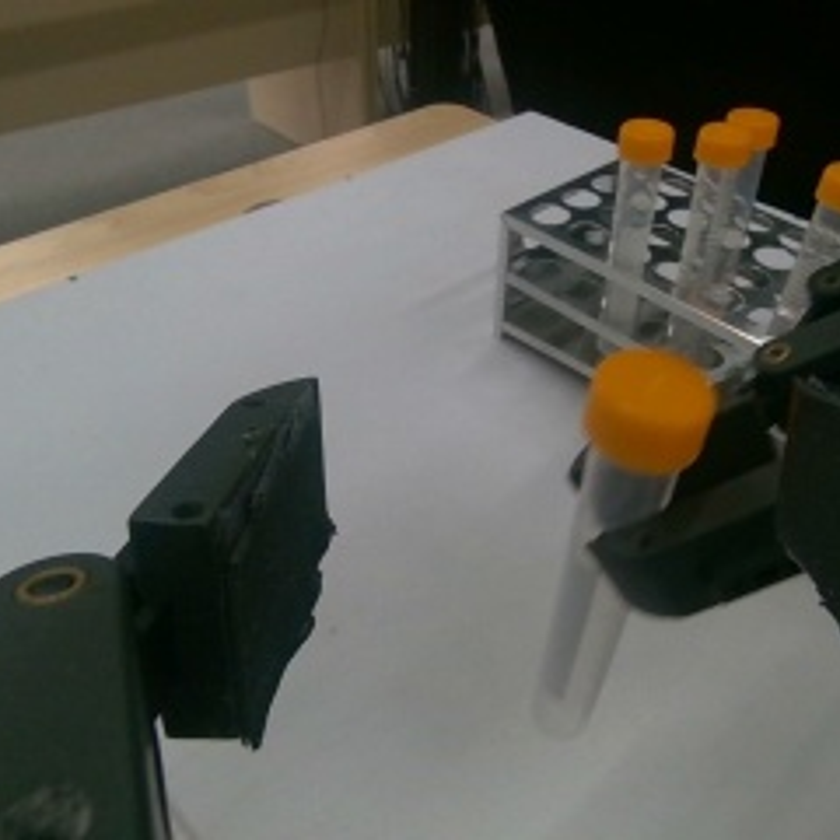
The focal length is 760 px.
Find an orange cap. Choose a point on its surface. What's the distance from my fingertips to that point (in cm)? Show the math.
Where the fingertips would meet: at (543, 433), depth: about 11.2 cm
Orange cap: at (652, 400), depth: about 12.9 cm
Ahead = object depth - fingertip depth = 12.9 - 11.2 = 1.7 cm
Right of the fingertips: about 2.0 cm
Down from the fingertips: about -0.5 cm
Distance = sqrt(ahead^2 + right^2 + down^2) = sqrt(1.7^2 + 2.0^2 + (-0.5)^2) = 2.7 cm
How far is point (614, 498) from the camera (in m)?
0.141
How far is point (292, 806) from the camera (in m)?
0.229
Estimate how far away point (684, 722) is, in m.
0.254
